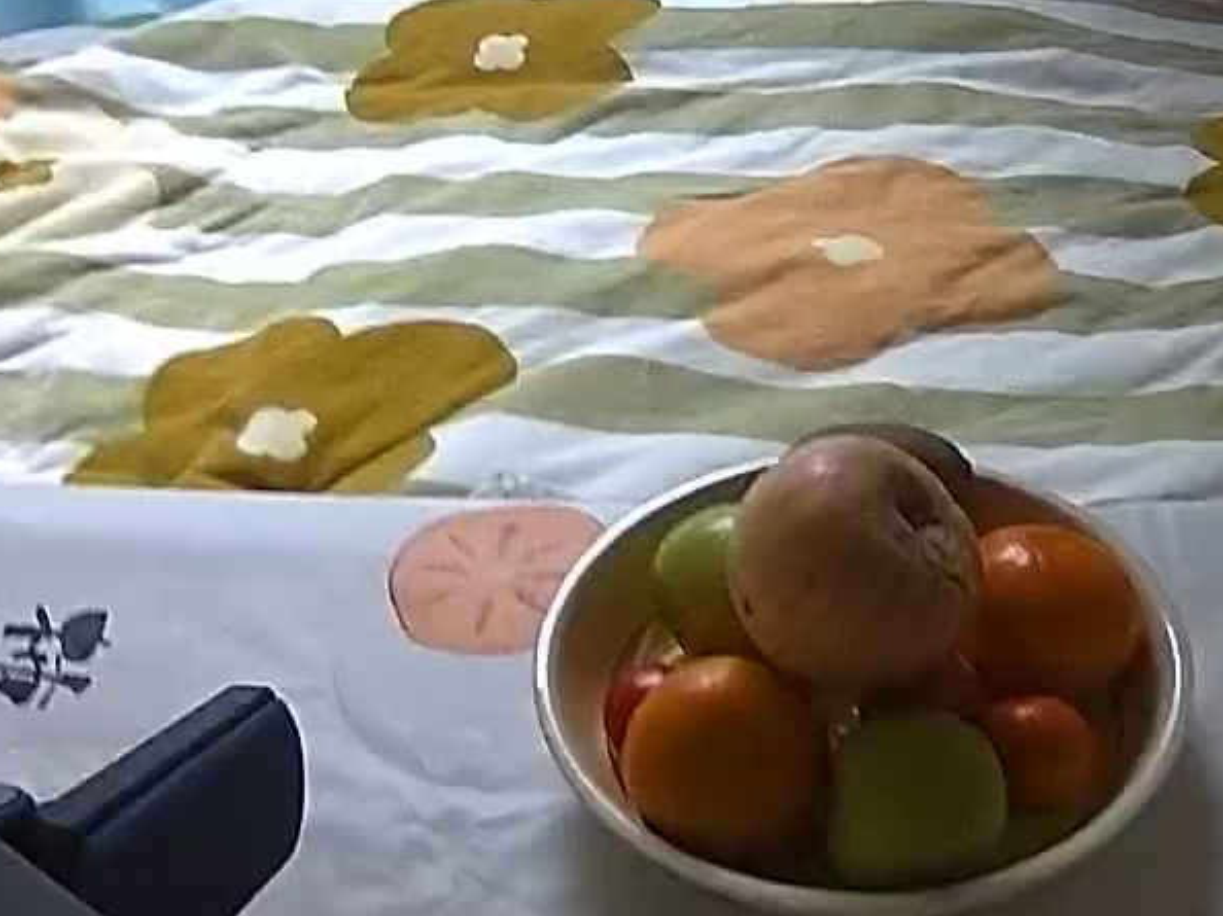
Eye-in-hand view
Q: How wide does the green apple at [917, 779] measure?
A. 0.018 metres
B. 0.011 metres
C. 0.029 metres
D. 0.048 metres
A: D.
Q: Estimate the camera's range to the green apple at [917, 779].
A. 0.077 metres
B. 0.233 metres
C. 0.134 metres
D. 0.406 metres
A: D.
